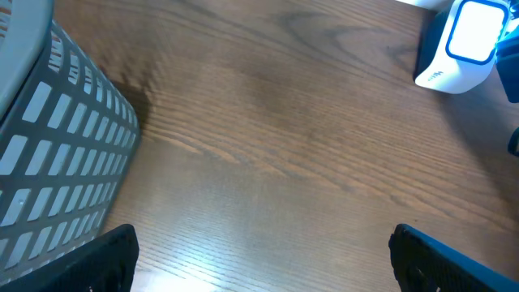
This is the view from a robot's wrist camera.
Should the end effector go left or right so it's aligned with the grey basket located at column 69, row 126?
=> left
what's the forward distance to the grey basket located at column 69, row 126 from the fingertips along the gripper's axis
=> 4.8 inches
